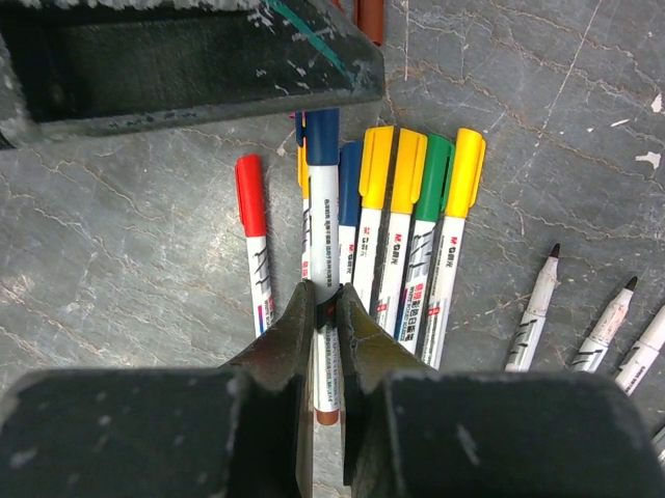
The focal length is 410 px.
closer one? the dark blue cap at x=323, y=136 / the red-capped pen at x=250, y=222
(A) the red-capped pen (B) the dark blue cap
(B) the dark blue cap

Does the camera see the spot at x=203, y=353 at a greater distance than the spot at x=316, y=252?
(A) No (B) Yes
(B) Yes

Need to know the nearer one: the spot at x=424, y=151 or the spot at x=14, y=324.
(A) the spot at x=14, y=324 (B) the spot at x=424, y=151
(B) the spot at x=424, y=151

What's the 3D distance the spot at x=24, y=395 to the dark blue cap at x=323, y=136?
(A) 23.6 centimeters (B) 7.2 centimeters (C) 10.7 centimeters (D) 15.9 centimeters
(C) 10.7 centimeters

between the spot at x=631, y=255 and the spot at x=24, y=395 which is further from camera
(A) the spot at x=631, y=255 (B) the spot at x=24, y=395
(A) the spot at x=631, y=255

The spot at x=437, y=301 — depth?
(A) 20.0 centimeters (B) 47.6 centimeters (C) 13.0 centimeters (D) 30.9 centimeters
(A) 20.0 centimeters

